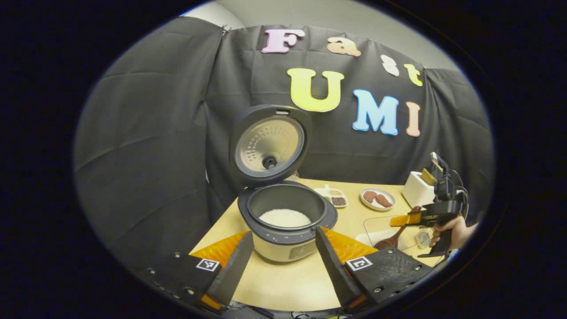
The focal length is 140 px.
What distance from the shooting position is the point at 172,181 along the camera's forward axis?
1.977 ft

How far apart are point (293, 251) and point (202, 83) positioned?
1053 mm

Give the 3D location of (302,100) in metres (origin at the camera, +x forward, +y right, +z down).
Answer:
(0.777, 0.110, -0.435)

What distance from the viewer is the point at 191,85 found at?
1.941 feet

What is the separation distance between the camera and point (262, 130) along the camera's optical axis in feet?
1.159

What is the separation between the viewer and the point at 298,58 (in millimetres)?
688

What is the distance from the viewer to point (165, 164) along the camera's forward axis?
550 mm

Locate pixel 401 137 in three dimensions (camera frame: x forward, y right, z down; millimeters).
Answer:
(778, 890, -223)

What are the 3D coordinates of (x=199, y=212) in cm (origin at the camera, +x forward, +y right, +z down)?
(77.6, -56.9, 37.3)

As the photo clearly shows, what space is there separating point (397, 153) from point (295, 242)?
1.047m

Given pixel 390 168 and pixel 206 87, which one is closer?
pixel 206 87

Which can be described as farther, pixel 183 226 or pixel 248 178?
pixel 183 226

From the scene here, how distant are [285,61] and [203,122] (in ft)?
2.298

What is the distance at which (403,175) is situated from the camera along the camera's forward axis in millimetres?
873

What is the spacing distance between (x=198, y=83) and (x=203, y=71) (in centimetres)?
12.4

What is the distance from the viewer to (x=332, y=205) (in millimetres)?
375

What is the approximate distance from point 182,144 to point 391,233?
112.5 cm

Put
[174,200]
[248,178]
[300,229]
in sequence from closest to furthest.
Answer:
[300,229]
[248,178]
[174,200]

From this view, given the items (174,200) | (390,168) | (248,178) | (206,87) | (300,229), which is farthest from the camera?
(390,168)

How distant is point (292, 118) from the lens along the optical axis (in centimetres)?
35.3

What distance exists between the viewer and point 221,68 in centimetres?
67.5

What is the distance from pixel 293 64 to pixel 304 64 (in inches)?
2.96
